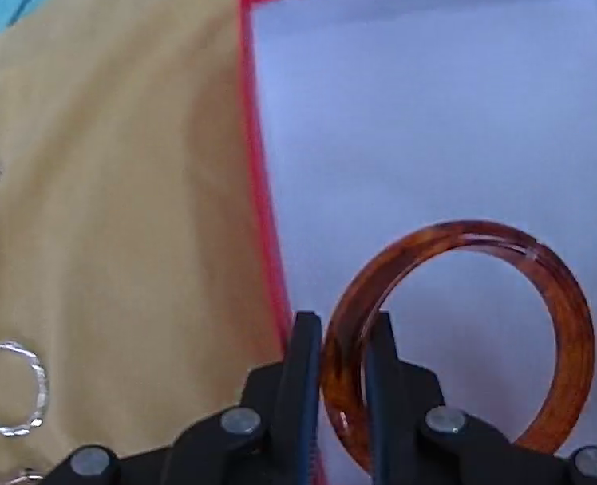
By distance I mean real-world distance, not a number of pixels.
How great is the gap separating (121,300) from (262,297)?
0.180 feet

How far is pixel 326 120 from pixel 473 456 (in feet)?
0.488

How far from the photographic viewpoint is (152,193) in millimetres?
189

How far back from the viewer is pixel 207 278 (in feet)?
0.569

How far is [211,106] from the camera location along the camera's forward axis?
199 mm

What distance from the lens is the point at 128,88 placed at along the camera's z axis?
0.210 metres

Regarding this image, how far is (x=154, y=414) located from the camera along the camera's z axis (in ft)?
0.522

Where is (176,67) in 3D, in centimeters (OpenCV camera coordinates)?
(-5.7, -7.9, 21.0)

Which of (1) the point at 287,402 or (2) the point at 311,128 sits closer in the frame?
(1) the point at 287,402

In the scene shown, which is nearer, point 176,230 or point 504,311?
point 504,311

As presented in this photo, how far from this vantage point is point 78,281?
7.11 inches

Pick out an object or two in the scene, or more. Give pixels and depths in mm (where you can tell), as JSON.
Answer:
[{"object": "yellow dinosaur bedspread", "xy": [126, 108], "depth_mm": 206}, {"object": "silver hoop", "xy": [9, 387]}, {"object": "amber tortoiseshell bangle", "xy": [557, 299]}]

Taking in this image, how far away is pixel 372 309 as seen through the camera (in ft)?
0.372

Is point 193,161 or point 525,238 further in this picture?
point 193,161

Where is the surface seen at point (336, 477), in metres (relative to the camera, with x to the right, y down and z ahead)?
(0.010, 0.074, 0.142)

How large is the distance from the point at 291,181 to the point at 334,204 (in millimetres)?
19

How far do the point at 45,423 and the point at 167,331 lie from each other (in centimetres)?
6.5

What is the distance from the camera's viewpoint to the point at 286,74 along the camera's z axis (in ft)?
0.655
